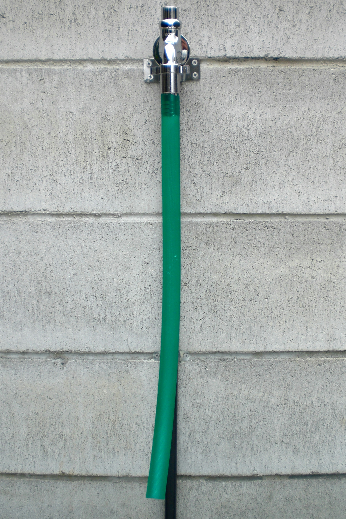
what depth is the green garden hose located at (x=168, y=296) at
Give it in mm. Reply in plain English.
The distance from the camera to the green garden hose located at (x=168, y=296) is 499 millimeters.
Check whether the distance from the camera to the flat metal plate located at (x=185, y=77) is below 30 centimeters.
no
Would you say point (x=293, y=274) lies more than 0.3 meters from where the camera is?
yes
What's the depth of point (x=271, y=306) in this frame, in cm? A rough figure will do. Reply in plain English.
The depth of point (x=271, y=306) is 58 centimeters.
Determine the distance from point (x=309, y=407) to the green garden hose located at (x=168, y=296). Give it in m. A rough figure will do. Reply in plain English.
From point (x=309, y=407) to the green garden hose located at (x=168, y=296) it is 0.29 meters.
